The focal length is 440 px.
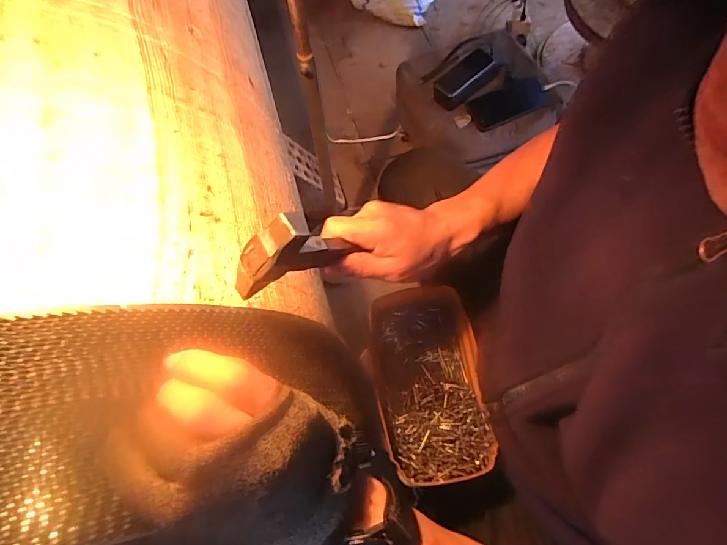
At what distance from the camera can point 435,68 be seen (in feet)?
3.030

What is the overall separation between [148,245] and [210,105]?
198 millimetres

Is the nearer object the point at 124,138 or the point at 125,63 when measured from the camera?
the point at 124,138

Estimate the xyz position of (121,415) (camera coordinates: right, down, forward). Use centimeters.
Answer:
(-14.7, 8.7, 26.6)

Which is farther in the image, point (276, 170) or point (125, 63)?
point (276, 170)

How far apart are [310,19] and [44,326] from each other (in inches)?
52.47

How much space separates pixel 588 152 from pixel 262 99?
43.0 centimetres

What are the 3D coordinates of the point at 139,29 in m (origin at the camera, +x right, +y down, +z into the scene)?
(-0.225, -0.244, 0.439)

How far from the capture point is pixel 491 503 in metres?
0.499

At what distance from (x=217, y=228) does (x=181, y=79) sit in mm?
175

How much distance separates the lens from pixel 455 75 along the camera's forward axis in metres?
0.862

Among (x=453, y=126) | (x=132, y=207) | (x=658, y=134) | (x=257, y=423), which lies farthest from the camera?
(x=453, y=126)

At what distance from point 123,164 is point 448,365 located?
0.403 meters

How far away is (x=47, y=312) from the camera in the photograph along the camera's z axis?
276 mm

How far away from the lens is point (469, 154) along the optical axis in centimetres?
87.2

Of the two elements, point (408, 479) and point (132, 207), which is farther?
point (408, 479)

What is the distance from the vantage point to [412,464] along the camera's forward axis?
0.472 meters

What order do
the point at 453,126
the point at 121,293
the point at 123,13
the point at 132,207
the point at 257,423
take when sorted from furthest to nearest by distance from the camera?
the point at 453,126 → the point at 123,13 → the point at 132,207 → the point at 121,293 → the point at 257,423

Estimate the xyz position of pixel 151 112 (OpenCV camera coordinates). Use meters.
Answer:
(-0.194, -0.146, 0.401)

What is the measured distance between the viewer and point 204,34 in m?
0.518

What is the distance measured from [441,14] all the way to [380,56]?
25.7 centimetres

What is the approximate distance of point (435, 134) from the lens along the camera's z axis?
87.6cm

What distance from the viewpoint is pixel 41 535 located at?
0.740 ft
